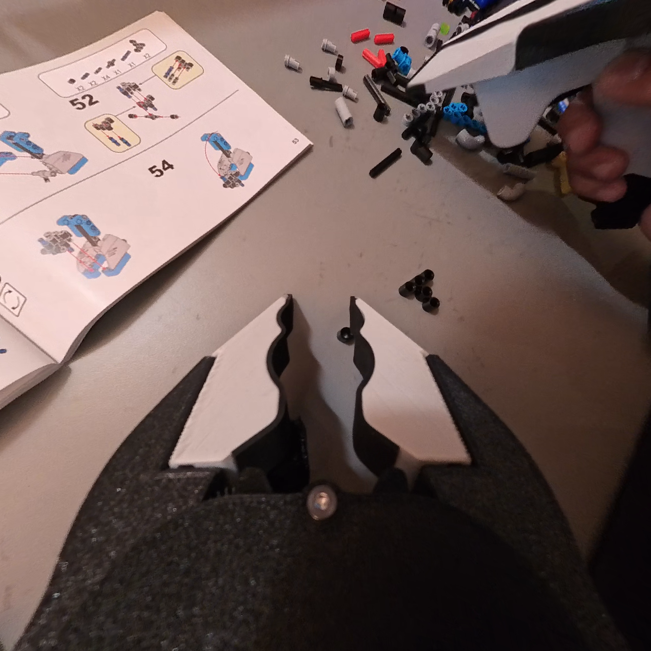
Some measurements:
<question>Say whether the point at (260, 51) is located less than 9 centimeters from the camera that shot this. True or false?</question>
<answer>False.</answer>
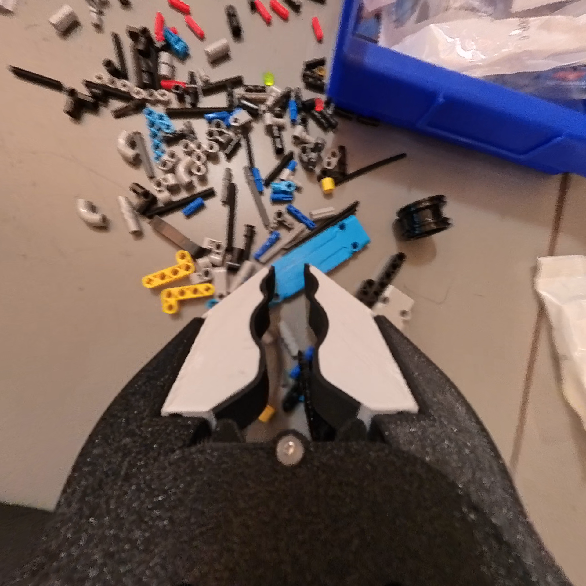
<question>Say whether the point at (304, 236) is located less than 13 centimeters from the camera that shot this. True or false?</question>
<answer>False.</answer>
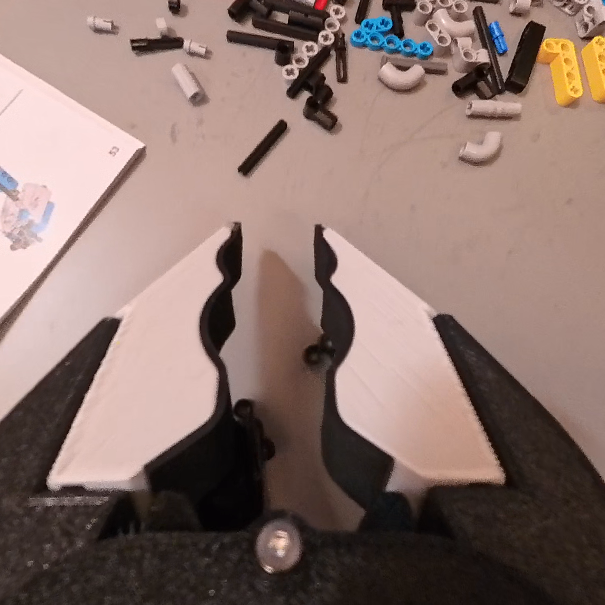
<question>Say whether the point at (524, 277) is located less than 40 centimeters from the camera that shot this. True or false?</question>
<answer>True.</answer>
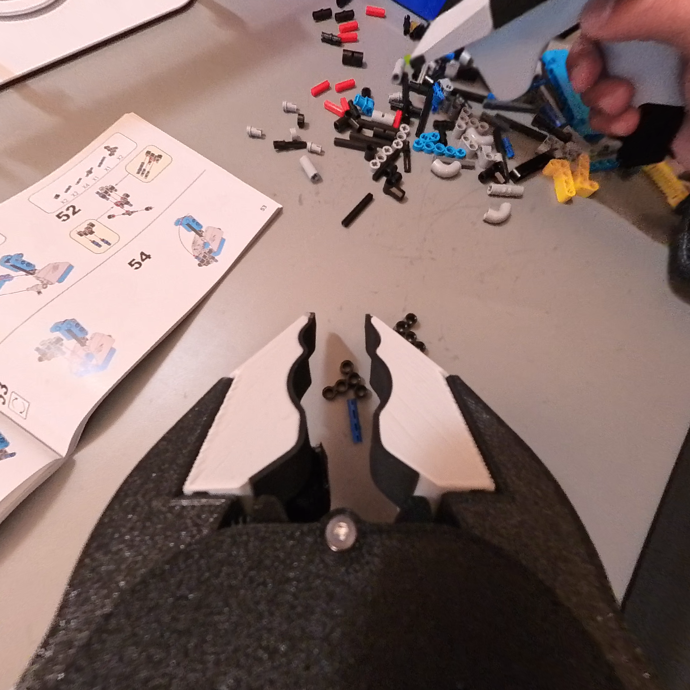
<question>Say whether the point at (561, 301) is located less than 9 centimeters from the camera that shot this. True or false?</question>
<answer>False.</answer>
